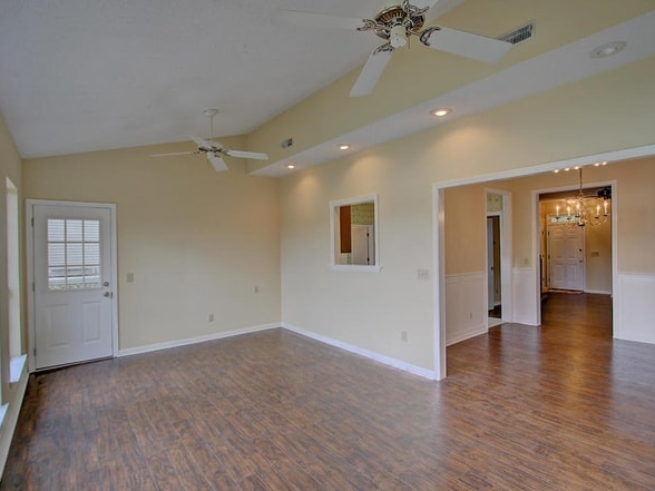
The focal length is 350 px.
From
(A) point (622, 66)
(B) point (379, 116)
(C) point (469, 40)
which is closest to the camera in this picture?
(C) point (469, 40)

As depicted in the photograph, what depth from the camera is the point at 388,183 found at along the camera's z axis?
14.7ft

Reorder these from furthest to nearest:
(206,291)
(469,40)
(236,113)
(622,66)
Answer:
(206,291) > (236,113) > (622,66) > (469,40)

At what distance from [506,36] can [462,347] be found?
3930 mm

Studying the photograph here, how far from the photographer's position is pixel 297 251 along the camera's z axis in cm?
620

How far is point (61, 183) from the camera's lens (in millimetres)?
4643

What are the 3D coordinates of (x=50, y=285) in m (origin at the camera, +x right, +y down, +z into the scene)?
(-3.50, 0.51, 4.58)

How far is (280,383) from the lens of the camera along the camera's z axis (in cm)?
393

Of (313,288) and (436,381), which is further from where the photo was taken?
(313,288)

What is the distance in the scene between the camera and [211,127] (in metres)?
4.97

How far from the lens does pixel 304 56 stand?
3318mm

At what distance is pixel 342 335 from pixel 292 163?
8.96 ft

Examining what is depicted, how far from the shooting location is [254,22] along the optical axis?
8.28ft

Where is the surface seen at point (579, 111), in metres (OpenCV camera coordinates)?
(2.02, -1.07, 2.77)

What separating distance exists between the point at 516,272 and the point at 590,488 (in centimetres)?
477

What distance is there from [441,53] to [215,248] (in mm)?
4393

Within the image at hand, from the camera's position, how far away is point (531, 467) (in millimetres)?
2339

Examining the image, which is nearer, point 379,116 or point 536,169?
point 536,169

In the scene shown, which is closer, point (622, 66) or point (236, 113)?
point (622, 66)

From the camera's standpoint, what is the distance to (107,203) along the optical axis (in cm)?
496

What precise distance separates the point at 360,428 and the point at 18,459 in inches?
99.7

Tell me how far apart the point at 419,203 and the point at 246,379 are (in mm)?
2839

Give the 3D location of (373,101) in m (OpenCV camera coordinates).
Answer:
(0.48, -1.48, 3.64)
